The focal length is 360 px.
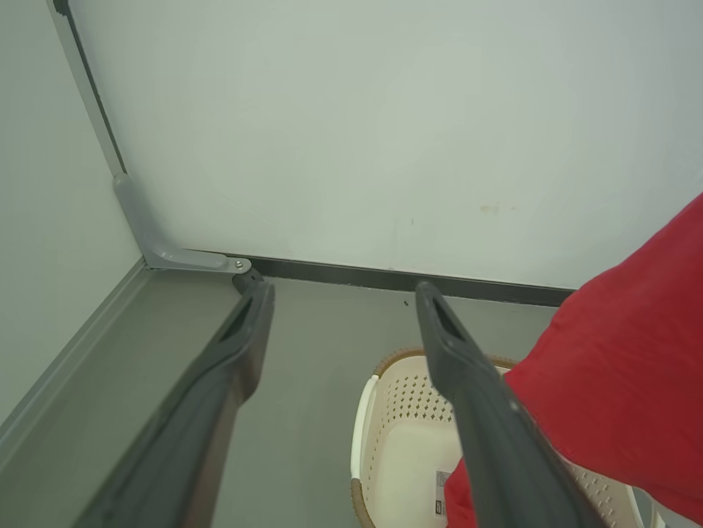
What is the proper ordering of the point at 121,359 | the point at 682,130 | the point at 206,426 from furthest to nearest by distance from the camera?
the point at 121,359
the point at 682,130
the point at 206,426

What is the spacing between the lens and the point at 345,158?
1.904ft

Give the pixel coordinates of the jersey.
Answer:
(663, 366)

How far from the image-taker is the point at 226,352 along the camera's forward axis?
0.079 meters

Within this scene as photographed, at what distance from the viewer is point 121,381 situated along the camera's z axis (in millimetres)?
548

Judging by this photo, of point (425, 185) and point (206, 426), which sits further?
point (425, 185)

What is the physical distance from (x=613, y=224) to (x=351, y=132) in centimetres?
46.8

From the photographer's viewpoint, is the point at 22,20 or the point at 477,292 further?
the point at 477,292

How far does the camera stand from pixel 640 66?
18.18 inches

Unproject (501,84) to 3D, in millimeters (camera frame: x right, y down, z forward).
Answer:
(206, -246, 494)

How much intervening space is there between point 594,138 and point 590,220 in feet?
0.473

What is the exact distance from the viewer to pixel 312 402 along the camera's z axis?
543 mm

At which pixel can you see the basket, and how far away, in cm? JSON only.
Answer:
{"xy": [400, 411], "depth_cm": 50.3}

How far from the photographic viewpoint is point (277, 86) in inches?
20.60

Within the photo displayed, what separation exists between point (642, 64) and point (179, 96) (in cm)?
65.1

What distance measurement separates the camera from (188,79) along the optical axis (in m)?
0.528

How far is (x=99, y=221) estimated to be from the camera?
0.556m

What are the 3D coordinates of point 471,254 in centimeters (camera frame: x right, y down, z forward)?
(22.6, -1.8, 66.9)

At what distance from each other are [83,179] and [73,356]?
27.6 centimetres
